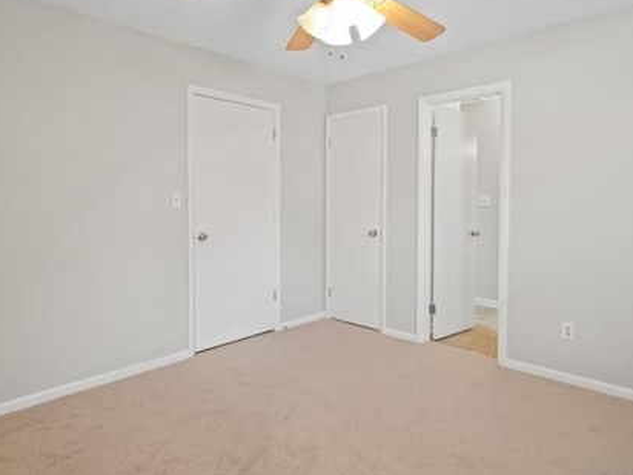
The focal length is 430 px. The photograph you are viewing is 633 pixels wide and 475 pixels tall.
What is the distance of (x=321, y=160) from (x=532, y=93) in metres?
1.97

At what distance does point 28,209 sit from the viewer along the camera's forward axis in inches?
96.4

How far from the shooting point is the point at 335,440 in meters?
2.23

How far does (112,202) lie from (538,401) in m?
2.93

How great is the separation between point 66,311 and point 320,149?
2.57 m

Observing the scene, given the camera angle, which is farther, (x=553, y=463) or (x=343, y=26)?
(x=553, y=463)

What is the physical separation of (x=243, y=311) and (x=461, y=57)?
8.87 feet

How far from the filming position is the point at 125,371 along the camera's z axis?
2945 mm

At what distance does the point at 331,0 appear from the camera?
1.69 metres

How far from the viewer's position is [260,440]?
223 cm

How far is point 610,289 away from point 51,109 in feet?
11.8

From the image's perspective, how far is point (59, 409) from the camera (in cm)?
251

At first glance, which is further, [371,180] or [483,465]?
[371,180]

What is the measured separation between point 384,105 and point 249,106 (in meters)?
1.19

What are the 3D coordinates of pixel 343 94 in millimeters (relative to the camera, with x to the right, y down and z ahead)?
(257, -1395, 4043)

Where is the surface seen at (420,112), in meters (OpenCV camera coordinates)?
(0.85, -1.03, 3.46)

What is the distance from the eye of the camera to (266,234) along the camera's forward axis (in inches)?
150

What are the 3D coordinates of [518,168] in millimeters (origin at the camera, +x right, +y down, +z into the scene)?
(1417, -494, 2983)

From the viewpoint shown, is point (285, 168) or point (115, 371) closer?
point (115, 371)

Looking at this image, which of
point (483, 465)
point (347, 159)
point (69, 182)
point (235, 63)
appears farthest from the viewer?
point (347, 159)

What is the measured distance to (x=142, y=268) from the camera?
117 inches

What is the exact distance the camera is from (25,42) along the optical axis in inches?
92.8

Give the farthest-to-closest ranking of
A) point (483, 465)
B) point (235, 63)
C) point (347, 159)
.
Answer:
point (347, 159) → point (235, 63) → point (483, 465)
